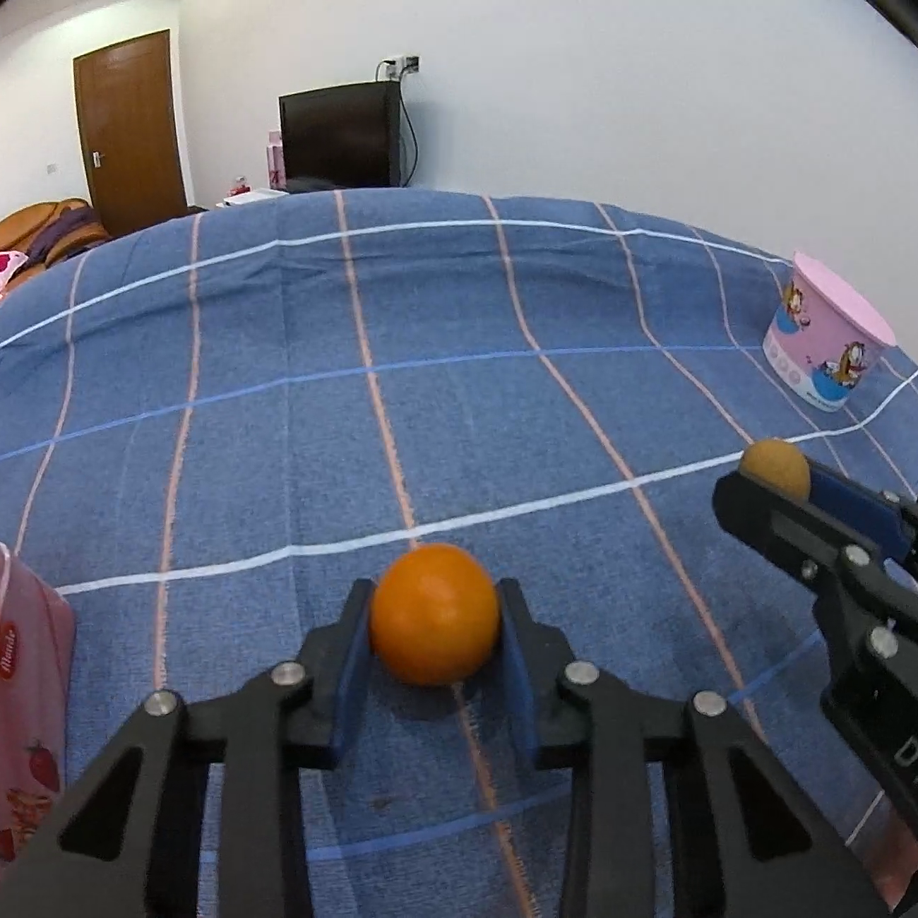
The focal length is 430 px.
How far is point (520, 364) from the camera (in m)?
0.21
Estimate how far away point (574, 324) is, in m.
0.23
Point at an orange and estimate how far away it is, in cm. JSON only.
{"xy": [433, 616], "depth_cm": 9.6}
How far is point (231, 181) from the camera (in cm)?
222.3
